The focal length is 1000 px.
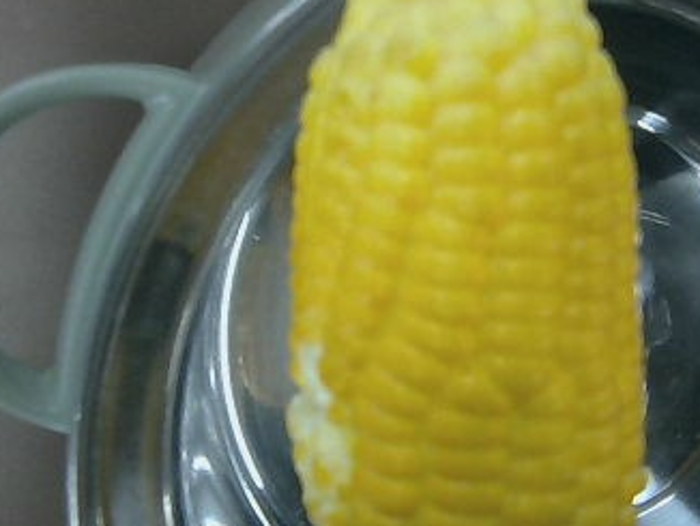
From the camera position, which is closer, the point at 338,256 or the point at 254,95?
the point at 338,256

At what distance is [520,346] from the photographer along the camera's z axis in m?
0.106

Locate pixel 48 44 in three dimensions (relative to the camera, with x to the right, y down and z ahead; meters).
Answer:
(-0.087, -0.064, 0.289)

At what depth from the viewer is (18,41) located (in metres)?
0.288

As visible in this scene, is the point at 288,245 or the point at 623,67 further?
the point at 623,67

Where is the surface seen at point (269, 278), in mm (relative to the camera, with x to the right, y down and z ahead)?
(-19, 4, 240)

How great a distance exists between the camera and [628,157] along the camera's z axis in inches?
4.46

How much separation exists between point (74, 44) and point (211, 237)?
0.396 ft

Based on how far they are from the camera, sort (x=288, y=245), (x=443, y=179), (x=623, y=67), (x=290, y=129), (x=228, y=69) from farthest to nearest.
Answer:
(x=623, y=67)
(x=288, y=245)
(x=290, y=129)
(x=228, y=69)
(x=443, y=179)

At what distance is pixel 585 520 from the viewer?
0.380 ft

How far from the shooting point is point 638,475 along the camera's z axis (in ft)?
0.401

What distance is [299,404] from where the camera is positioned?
123 millimetres

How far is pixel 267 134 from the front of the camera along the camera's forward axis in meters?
0.192

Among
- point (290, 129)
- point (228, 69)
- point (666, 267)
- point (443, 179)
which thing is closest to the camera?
point (443, 179)

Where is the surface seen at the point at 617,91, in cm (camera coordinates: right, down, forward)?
(3.1, -2.0, 11.2)

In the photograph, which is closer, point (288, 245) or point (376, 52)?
point (376, 52)

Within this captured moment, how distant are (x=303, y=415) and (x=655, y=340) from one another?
20.0 cm

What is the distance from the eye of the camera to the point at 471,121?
105 millimetres

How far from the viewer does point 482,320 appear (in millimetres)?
105

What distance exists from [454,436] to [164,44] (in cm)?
21.1
